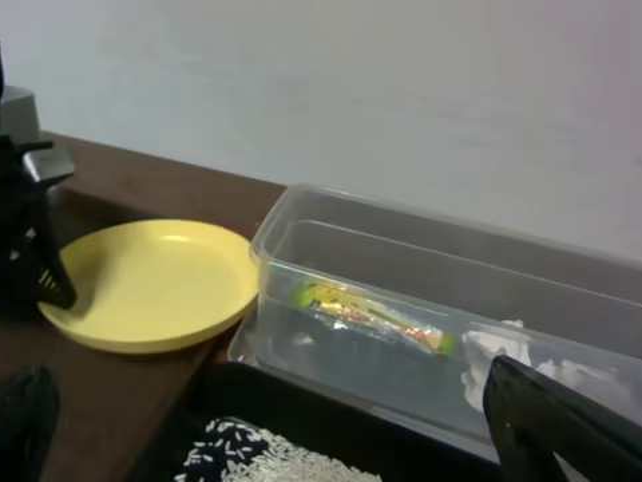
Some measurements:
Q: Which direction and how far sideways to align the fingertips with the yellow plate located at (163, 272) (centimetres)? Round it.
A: It comes to 9 centimetres left.
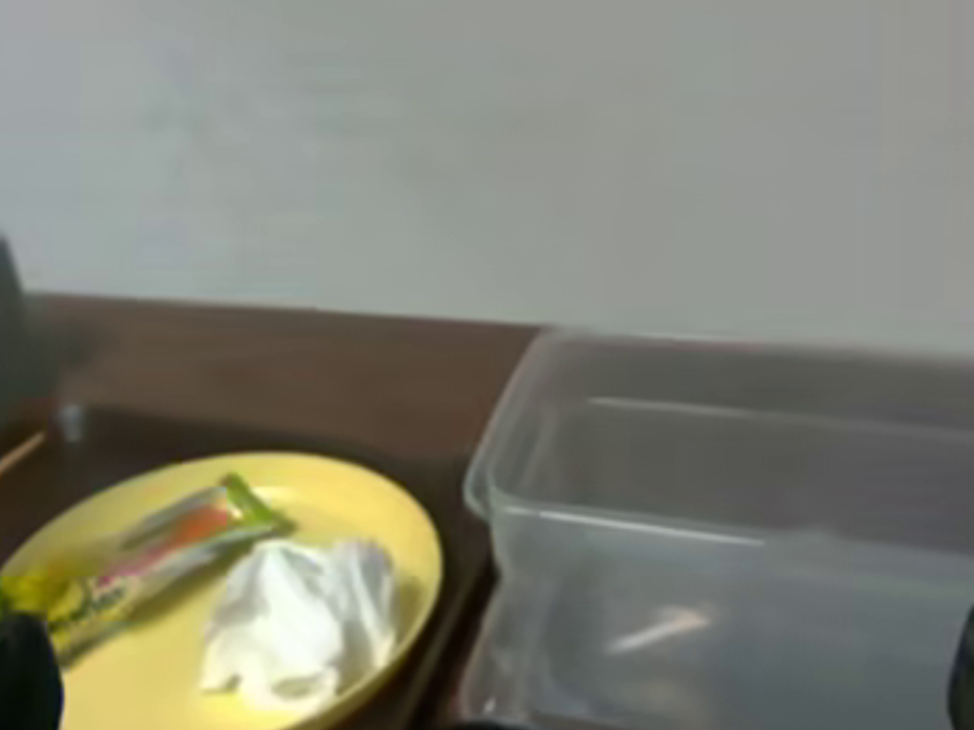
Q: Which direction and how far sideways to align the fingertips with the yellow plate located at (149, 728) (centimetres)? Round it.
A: It comes to 12 centimetres left.
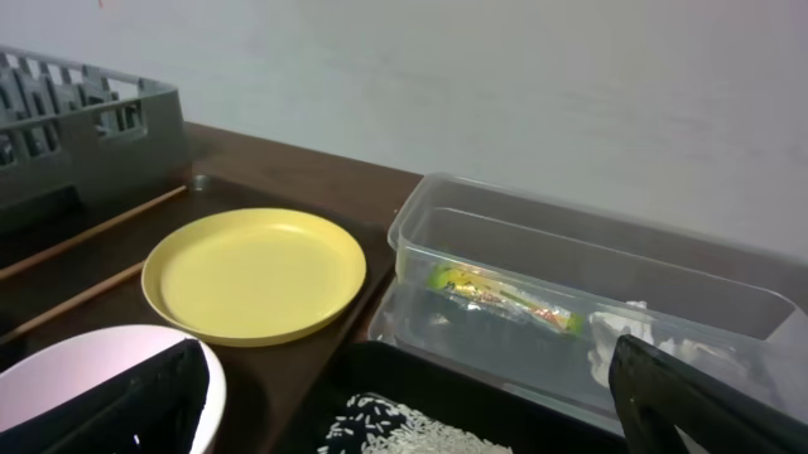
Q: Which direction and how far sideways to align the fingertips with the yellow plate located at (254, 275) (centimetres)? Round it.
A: It comes to 13 centimetres left.
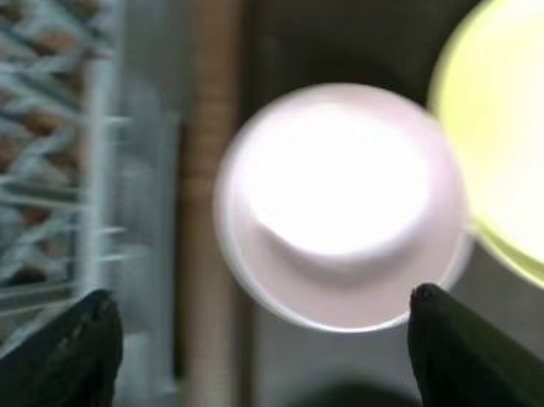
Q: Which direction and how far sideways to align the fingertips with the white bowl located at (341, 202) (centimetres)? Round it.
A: It comes to 5 centimetres right.
